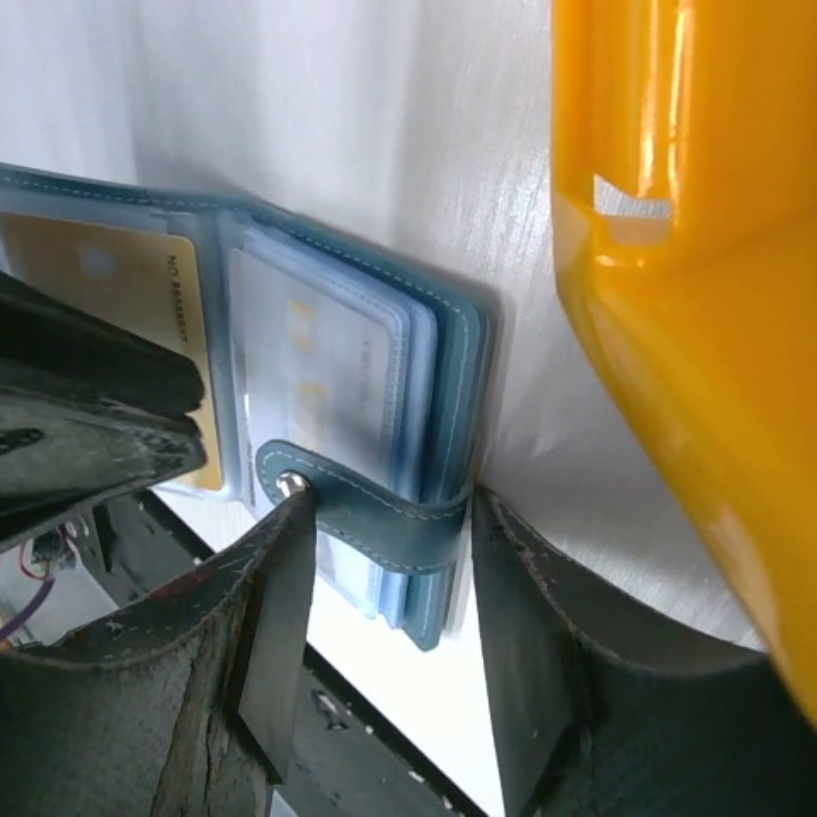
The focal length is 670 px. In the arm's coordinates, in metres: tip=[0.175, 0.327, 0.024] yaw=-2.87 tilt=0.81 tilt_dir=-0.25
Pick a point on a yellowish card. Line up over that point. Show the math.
Yellowish card: at (133, 279)
Going straight down, the gripper lands at: (395, 504)
Error right in the image ≈ -0.078 m
Error up in the image ≈ 0.038 m
Image right, in the arm's axes = (cos(yaw), sin(yaw)) = (cos(-2.87), sin(-2.87)) = (-0.963, -0.268)
Image up, in the arm's axes = (-sin(yaw), cos(yaw)) = (0.268, -0.963)
Move = error right × image right + error up × image up = -0.078 × (-0.963, -0.268) + 0.038 × (0.268, -0.963) = (0.085, -0.016) m
Target = tip + move = (0.175, 0.327) + (0.085, -0.016) = (0.260, 0.311) m
Distance to move = √(0.085² + (-0.016)²) = 0.086 m
Lined up to begin with (within 0.02 m)? 0.086 ≥ 0.02, so no
